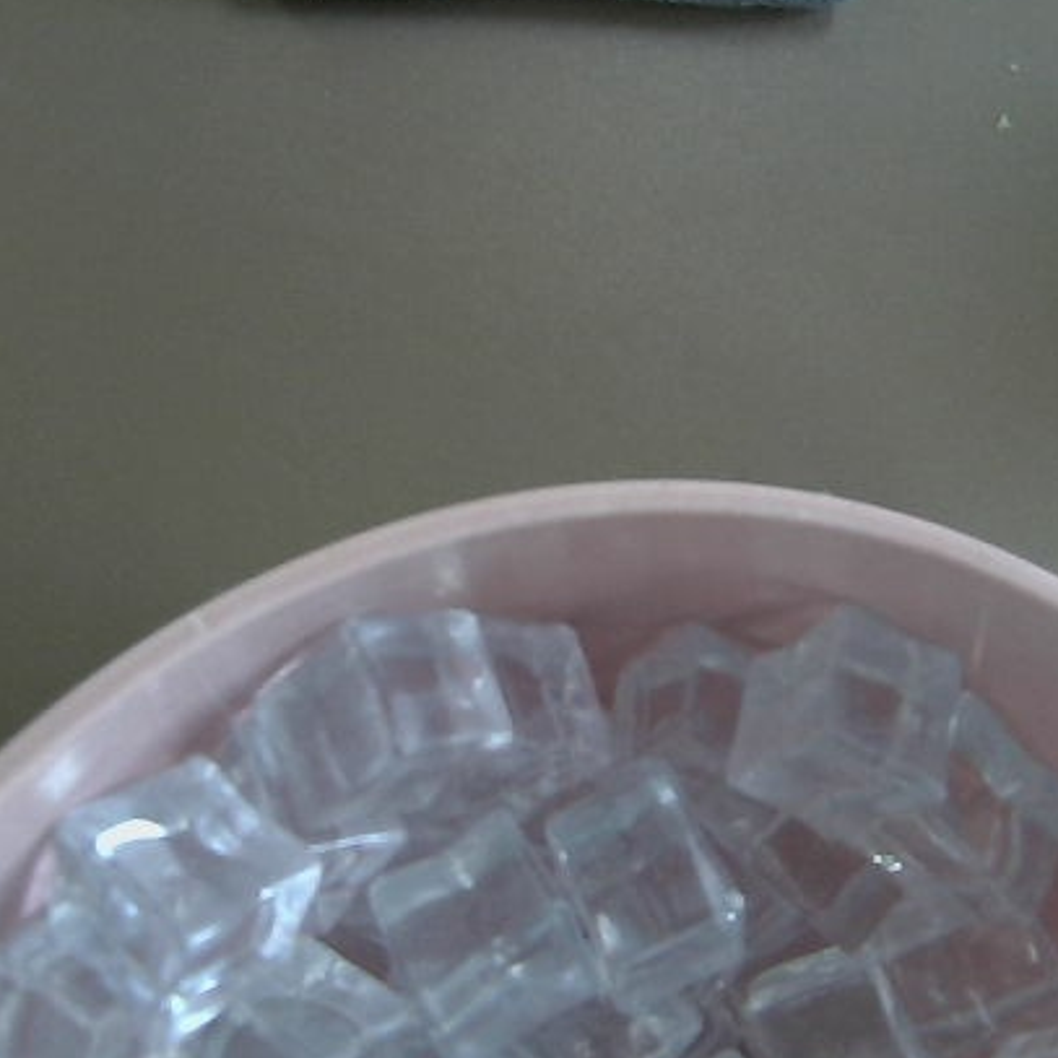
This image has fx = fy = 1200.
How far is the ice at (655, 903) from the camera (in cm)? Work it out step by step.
Real size ~ 3.1 cm
Edge pixels: (600, 788), (693, 980)
Apparent size = sqrt((693 - 600)**2 + (980 - 788)**2) = 213 px
Distance from the camera = focal length * real size / apparent size = 1200 * 3.1 / 213 = 17.5 cm
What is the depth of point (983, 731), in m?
0.166
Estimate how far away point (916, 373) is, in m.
0.248
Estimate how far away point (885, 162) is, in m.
0.254
